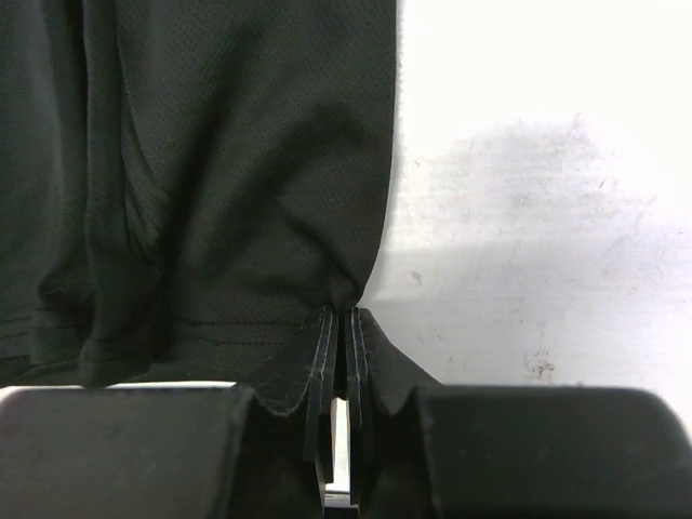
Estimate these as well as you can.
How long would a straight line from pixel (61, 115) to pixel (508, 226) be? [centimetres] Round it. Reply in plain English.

Around 15 cm, point to point.

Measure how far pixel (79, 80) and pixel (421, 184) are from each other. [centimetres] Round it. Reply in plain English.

Estimated: 12 cm.

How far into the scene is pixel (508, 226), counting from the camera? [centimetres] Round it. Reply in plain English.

The camera is 13 cm from pixel (508, 226).

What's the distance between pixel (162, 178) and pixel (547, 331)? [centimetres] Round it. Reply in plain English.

My estimate is 14 cm.

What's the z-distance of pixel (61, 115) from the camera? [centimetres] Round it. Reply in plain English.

That's 14 cm.

